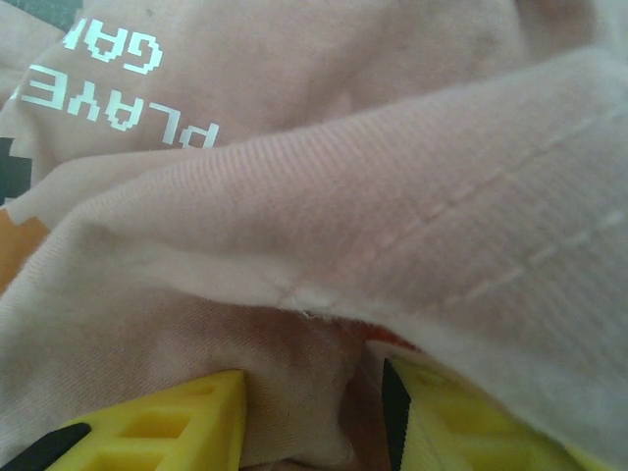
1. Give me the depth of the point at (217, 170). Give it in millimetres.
I'd estimate 81 millimetres.
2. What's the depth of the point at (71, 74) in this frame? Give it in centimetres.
Looks like 13.0 centimetres.
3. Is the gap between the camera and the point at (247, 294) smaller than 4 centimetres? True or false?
false
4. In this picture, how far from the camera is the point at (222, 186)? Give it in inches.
It's roughly 3.1 inches from the lens.
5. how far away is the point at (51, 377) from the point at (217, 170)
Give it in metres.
About 0.065 metres, straight-line.
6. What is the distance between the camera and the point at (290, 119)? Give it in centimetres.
About 14.0 centimetres from the camera.
